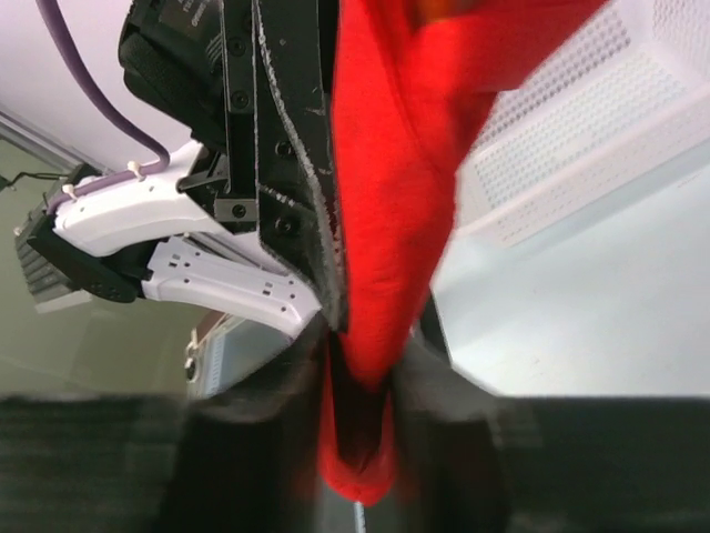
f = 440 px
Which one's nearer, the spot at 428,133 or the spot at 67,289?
the spot at 428,133
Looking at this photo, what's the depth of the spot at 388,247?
9.1 cm
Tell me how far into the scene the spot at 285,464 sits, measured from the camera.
7.3 cm
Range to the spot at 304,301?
50.8 cm
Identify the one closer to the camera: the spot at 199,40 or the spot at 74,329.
the spot at 199,40
